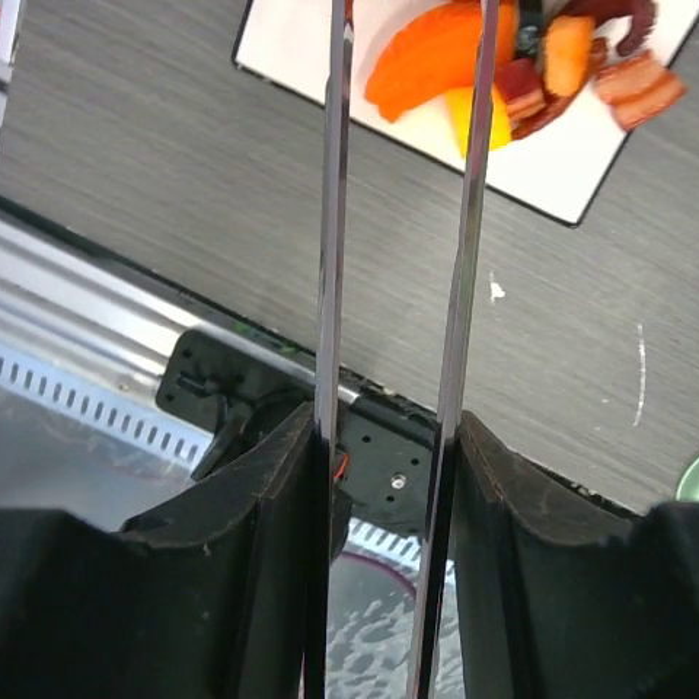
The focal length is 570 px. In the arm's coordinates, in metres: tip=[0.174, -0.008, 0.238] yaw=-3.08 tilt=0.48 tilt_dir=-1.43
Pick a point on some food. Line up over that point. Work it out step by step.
Food: at (570, 32)
Spot straight below the gripper: (402, 235)
Error right in the image: about 0.074 m
Error up in the image: about 0.108 m
Image right, in the arm's axes = (cos(yaw), sin(yaw)) = (cos(-3.08), sin(-3.08)) = (-0.998, -0.062)
Image up, in the arm's axes = (-sin(yaw), cos(yaw)) = (0.062, -0.998)
Move = error right * image right + error up * image up = 0.074 * (-0.998, -0.062) + 0.108 * (0.062, -0.998) = (-0.067, -0.112) m
New position = tip + move = (0.174, -0.008) + (-0.067, -0.112) = (0.107, -0.120) m
Distance to move = sqrt((-0.067)^2 + (-0.112)^2) = 0.131 m
Lined up already (within 0.02 m)? 0.131 >= 0.02, so no
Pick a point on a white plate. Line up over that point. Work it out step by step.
White plate: at (281, 47)
Spot straight below the gripper: (402, 235)
Error right in the image: about -0.066 m
Error up in the image: about 0.103 m
Image right, in the arm's axes = (cos(yaw), sin(yaw)) = (cos(-3.08), sin(-3.08)) = (-0.998, -0.062)
Image up, in the arm's axes = (-sin(yaw), cos(yaw)) = (0.062, -0.998)
Move = error right * image right + error up * image up = -0.066 * (-0.998, -0.062) + 0.103 * (0.062, -0.998) = (0.072, -0.099) m
New position = tip + move = (0.174, -0.008) + (0.072, -0.099) = (0.246, -0.107) m
Distance to move = sqrt(0.072^2 + (-0.099)^2) = 0.122 m
Lined up already (within 0.02 m)? 0.122 >= 0.02, so no
